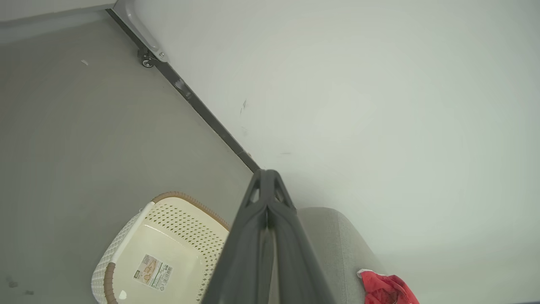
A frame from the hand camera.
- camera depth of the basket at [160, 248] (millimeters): 520
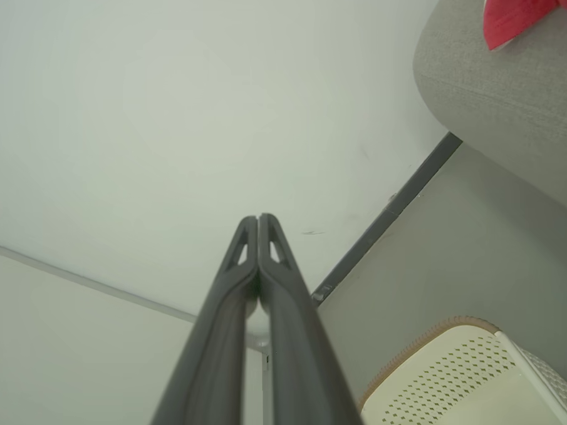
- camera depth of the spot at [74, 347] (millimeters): 779
